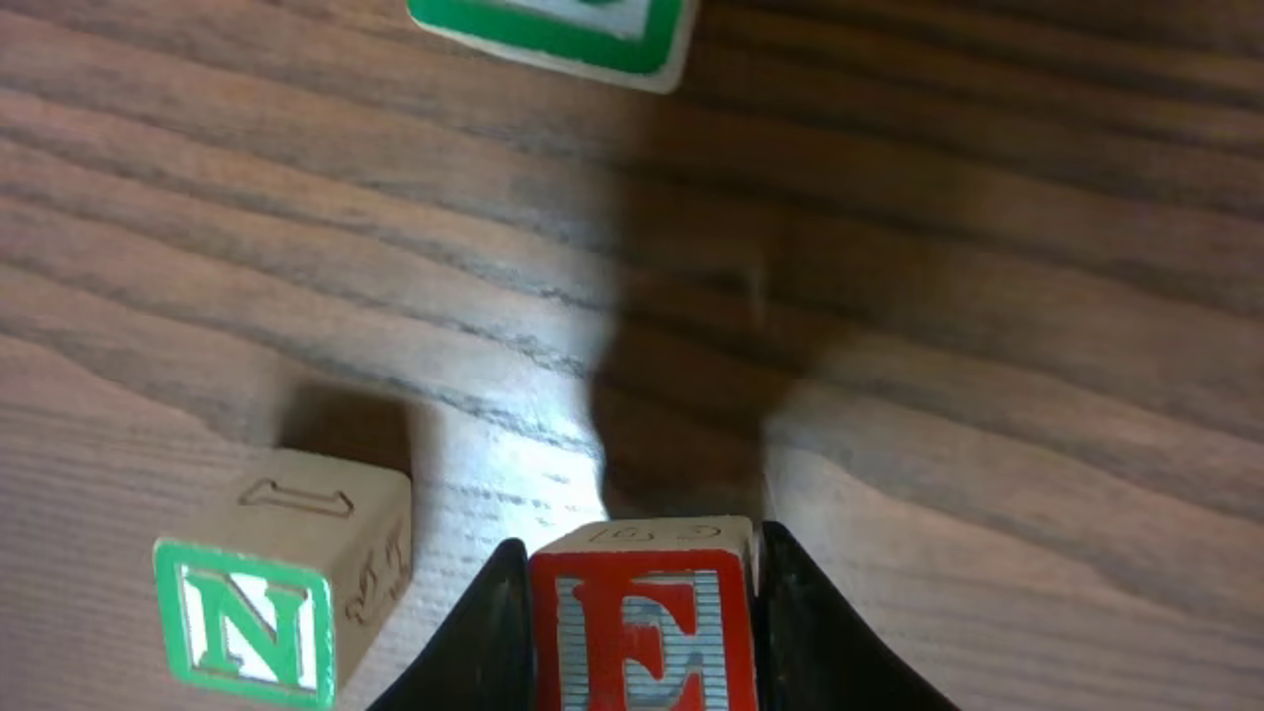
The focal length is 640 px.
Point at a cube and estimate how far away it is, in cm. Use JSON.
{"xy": [607, 40], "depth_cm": 6.9}
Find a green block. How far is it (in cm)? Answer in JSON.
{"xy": [247, 619], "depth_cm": 10.3}
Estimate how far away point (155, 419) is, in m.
0.128
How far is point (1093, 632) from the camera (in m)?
0.120
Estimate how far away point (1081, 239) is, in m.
0.098
